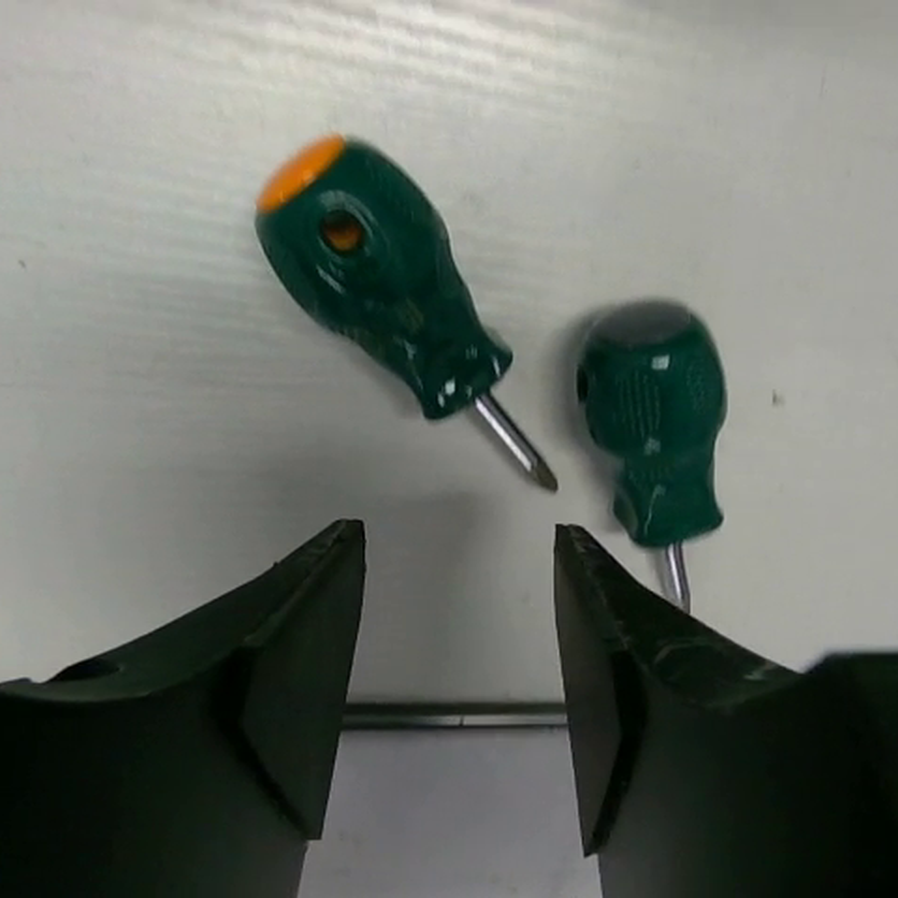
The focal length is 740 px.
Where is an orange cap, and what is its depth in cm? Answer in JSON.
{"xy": [302, 169], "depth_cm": 13.4}
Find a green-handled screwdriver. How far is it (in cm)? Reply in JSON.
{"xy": [352, 234], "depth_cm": 13.7}
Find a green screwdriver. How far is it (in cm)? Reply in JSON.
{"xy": [651, 375], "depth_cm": 16.0}
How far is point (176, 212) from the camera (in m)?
0.158
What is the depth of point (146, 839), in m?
0.063
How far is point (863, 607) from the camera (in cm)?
23.4
